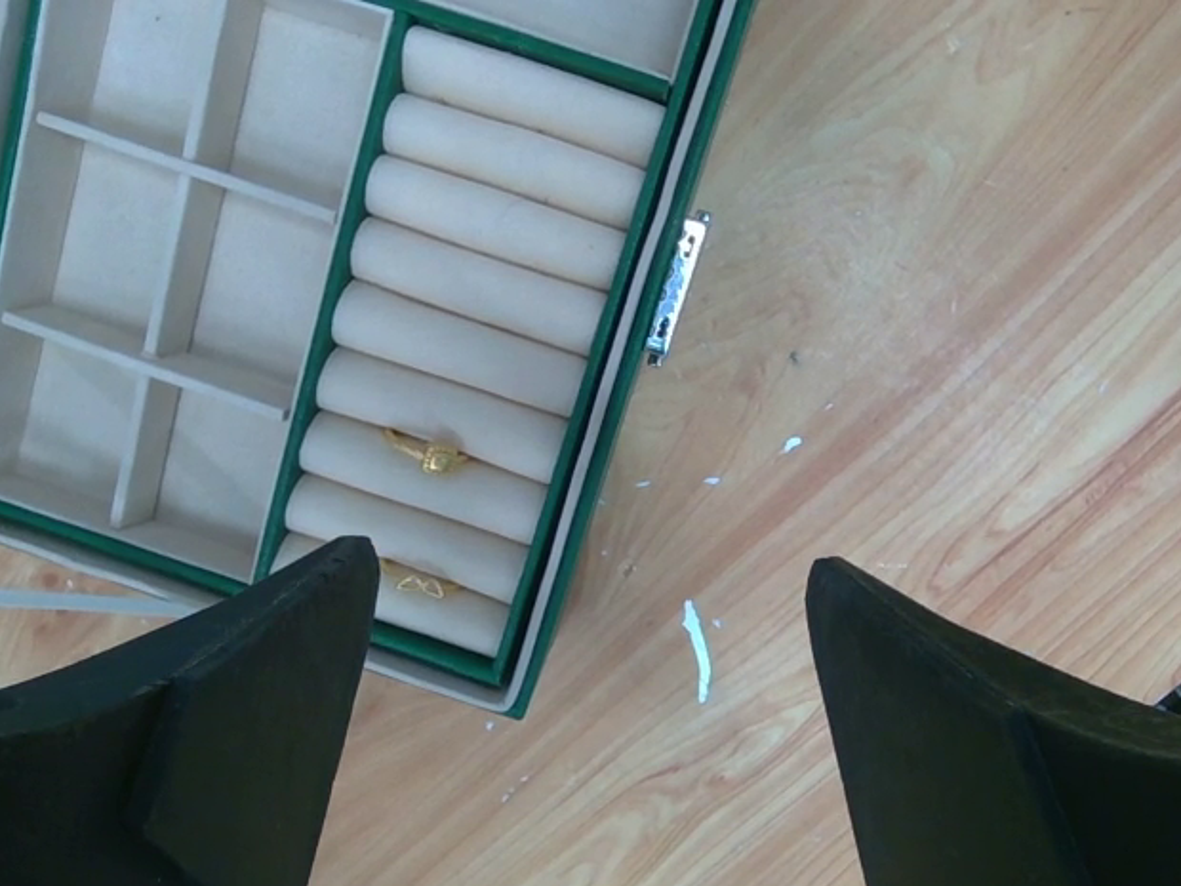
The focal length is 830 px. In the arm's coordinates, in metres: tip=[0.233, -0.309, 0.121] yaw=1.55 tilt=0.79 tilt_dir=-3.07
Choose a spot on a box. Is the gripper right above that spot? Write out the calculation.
Box: pixel (623, 324)
Going straight down, the gripper lands at: (626, 495)
Error right in the image ≈ 0.002 m
Error up in the image ≈ 0.048 m
Image right, in the arm's axes = (cos(yaw), sin(yaw)) = (cos(1.55), sin(1.55)) = (0.021, 1.000)
Image up, in the arm's axes = (-sin(yaw), cos(yaw)) = (-1.000, 0.021)
Move = error right × image right + error up × image up = 0.002 × (0.021, 1.000) + 0.048 × (-1.000, 0.021) = (-0.048, 0.003) m
Goal = tip + move = (0.233, -0.309) + (-0.048, 0.003) = (0.185, -0.306) m
Distance to move = √((-0.048)² + 0.003²) = 0.048 m
Lined up (within 0.02 m)? 0.048 ≥ 0.02, so no
